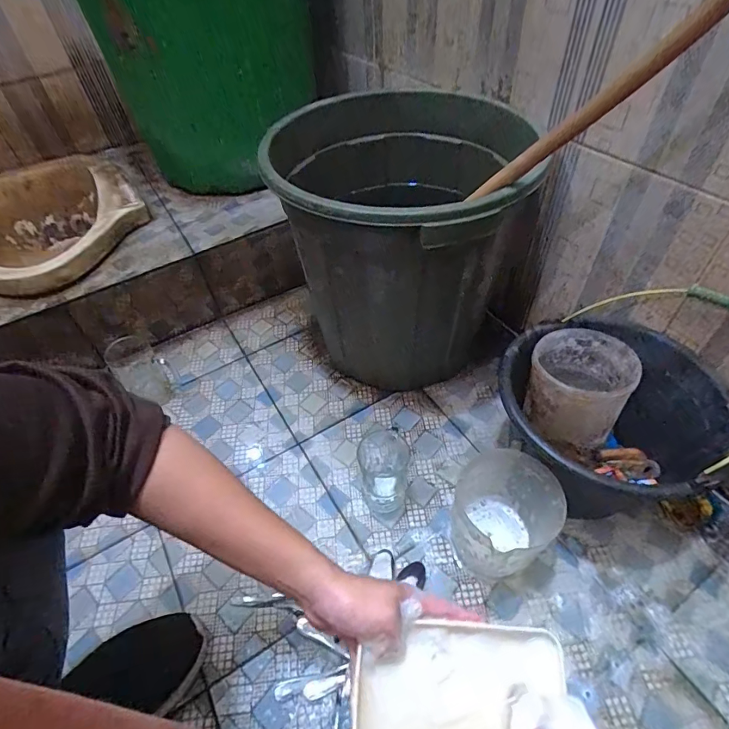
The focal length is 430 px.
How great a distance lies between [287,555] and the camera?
0.342 m

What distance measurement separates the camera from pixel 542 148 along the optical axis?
46.1 cm

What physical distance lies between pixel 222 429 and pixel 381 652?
1.725 ft

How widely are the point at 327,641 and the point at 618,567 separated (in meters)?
0.410

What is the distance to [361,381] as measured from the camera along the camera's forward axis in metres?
0.811

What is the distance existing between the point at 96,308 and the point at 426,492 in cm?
68.2

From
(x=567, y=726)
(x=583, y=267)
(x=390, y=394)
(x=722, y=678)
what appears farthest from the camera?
(x=390, y=394)

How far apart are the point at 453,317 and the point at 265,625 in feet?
1.670

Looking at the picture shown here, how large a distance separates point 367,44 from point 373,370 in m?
0.694

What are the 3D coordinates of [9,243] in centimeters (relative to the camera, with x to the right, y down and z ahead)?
(-82.2, -28.0, 99.9)

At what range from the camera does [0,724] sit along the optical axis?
0.589 feet

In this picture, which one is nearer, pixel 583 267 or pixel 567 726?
pixel 567 726

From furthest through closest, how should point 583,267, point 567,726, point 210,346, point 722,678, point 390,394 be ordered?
point 210,346, point 390,394, point 583,267, point 722,678, point 567,726

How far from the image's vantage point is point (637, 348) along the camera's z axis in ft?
2.115

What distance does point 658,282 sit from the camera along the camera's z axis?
0.587 m

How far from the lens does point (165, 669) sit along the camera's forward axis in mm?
521

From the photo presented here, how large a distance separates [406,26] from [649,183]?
0.531 meters

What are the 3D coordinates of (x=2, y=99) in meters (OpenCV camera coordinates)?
(-0.782, -0.573, 0.932)

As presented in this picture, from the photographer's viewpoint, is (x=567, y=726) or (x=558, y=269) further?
(x=558, y=269)

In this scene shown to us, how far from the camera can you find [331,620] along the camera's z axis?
0.333 m

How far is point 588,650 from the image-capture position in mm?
539

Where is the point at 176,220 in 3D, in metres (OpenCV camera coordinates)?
(-0.398, -0.305, 0.913)

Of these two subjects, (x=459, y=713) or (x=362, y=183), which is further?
(x=362, y=183)
